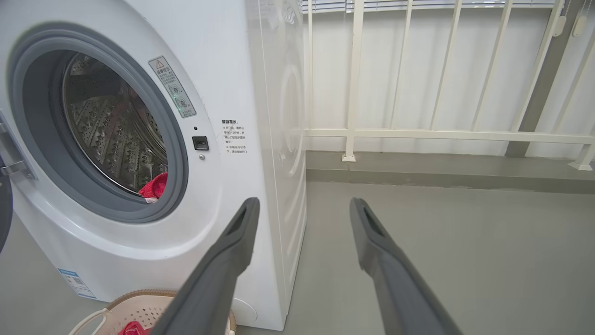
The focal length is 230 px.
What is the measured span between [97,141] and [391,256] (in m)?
0.835

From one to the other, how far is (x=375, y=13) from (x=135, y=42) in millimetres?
1173

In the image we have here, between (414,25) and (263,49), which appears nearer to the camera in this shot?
(263,49)

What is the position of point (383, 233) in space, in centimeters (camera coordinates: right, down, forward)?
(3.3, 1.8, 8.7)

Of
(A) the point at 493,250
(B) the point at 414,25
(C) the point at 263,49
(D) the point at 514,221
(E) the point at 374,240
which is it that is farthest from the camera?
(B) the point at 414,25

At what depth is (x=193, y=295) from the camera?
6.3cm

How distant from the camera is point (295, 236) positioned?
65.8 centimetres

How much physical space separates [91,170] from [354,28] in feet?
3.635

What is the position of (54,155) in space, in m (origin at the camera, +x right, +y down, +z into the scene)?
(-0.490, -0.065, 0.444)

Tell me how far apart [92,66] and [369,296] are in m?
0.983

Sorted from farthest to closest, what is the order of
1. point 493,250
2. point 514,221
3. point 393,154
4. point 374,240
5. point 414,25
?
point 393,154, point 414,25, point 514,221, point 493,250, point 374,240

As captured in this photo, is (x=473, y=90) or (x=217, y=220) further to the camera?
(x=473, y=90)

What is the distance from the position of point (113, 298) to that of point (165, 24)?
0.682m

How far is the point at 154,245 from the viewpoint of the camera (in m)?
0.483

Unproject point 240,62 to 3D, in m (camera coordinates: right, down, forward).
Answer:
(-0.067, -0.149, 0.270)

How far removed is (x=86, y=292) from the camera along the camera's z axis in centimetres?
61.7

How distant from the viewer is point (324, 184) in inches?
48.39

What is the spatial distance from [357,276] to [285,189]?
0.412 meters

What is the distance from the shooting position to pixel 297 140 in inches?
24.46

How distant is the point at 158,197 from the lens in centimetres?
44.7

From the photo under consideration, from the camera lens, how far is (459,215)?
3.102 ft

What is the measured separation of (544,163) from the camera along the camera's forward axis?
3.884 ft

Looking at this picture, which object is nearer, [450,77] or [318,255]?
[318,255]
